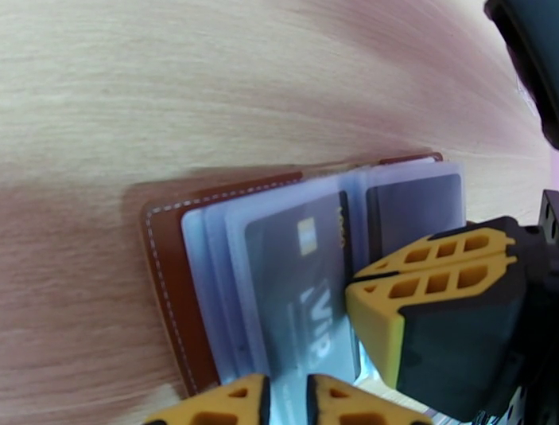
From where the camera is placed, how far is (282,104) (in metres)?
0.11

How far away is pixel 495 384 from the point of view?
80 millimetres

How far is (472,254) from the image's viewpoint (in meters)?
0.10

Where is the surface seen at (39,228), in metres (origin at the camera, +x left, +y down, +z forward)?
(0.065, 0.004, 0.072)

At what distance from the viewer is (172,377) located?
0.10 m

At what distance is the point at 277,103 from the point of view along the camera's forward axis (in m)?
0.11

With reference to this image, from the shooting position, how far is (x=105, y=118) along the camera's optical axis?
0.08 meters

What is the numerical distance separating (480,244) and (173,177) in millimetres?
107

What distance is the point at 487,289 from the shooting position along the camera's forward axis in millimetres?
77

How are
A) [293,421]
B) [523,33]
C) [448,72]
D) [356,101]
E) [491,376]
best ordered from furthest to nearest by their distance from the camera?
[448,72] > [356,101] > [293,421] > [491,376] > [523,33]

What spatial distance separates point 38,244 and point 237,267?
58mm

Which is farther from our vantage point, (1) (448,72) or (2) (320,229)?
(1) (448,72)

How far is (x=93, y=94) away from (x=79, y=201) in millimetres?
30

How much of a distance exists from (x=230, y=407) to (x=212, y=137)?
0.252 feet

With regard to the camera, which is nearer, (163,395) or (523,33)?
(523,33)

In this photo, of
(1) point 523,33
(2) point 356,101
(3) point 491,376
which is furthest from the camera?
(2) point 356,101

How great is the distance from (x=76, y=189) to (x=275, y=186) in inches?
2.51

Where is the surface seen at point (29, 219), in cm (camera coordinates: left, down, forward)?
(6.7, 0.1, 7.0)

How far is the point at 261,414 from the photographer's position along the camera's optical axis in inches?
2.89

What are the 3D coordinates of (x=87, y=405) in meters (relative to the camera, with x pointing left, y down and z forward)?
(0.061, 0.060, 0.078)

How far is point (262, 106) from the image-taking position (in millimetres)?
110
